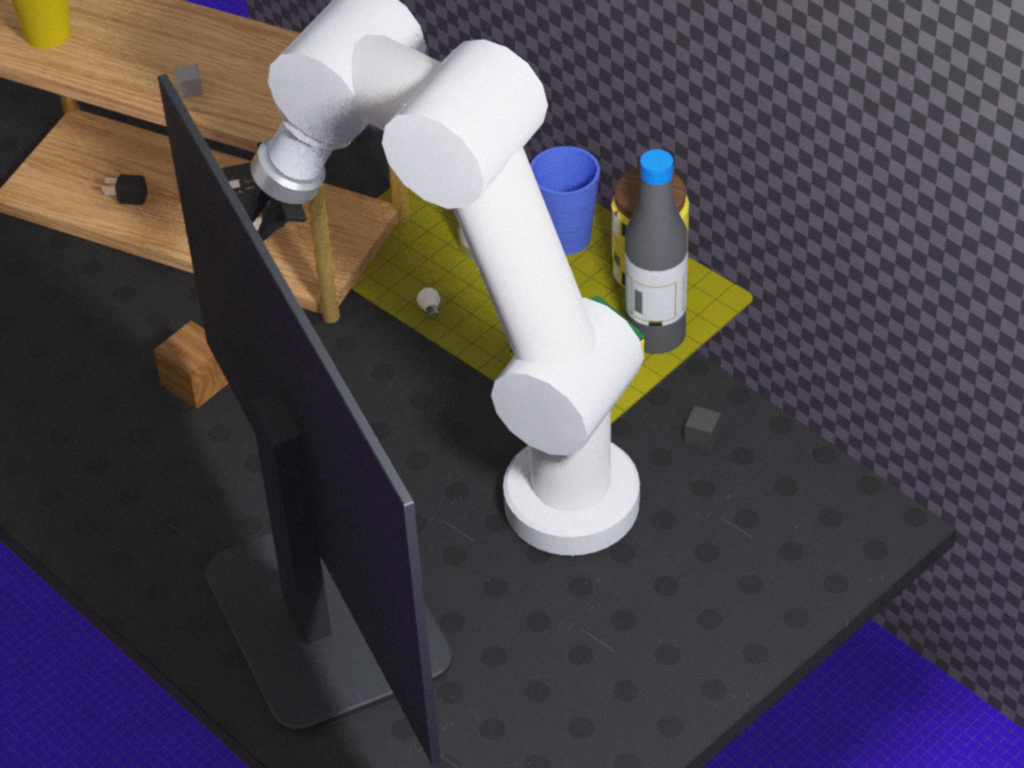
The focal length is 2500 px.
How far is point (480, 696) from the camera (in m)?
2.210
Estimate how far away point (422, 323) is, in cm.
252.1
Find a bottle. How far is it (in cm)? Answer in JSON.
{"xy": [656, 259], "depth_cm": 238.4}
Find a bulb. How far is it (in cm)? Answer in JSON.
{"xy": [429, 302], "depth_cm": 251.5}
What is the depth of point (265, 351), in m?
2.084
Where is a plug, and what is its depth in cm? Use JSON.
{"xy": [127, 189], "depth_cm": 261.3}
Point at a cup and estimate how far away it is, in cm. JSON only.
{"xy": [568, 193], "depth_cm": 250.4}
